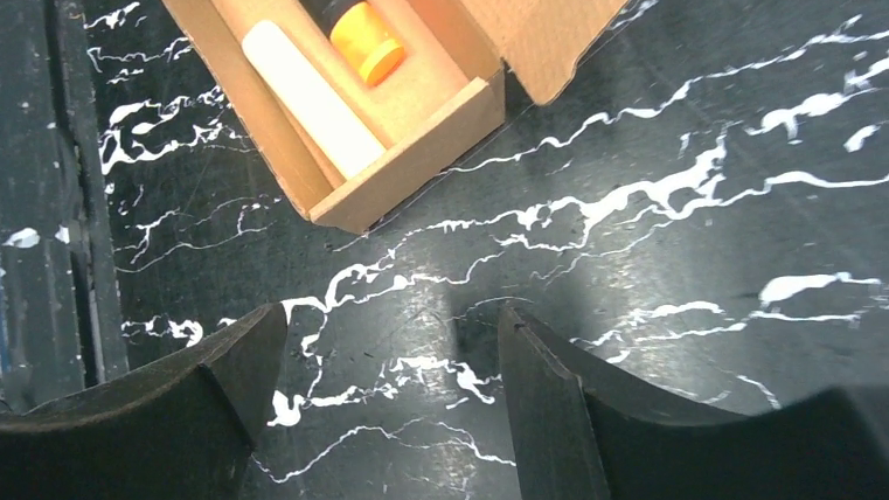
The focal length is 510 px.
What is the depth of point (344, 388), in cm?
25.6
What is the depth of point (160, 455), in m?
0.08
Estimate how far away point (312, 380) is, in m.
0.26
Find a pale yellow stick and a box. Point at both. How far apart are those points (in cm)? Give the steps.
Pale yellow stick: pixel (342, 137), depth ≈ 24.6 cm
Box: pixel (473, 18), depth ≈ 19.5 cm
Offset in the image plane ≈ 6.7 cm
Depth offset = 24.6 - 19.5 = 5.1 cm
Total distance = sqrt(offset in the image plane^2 + depth offset^2) = sqrt(6.7^2 + 5.1^2) = 8.4 cm
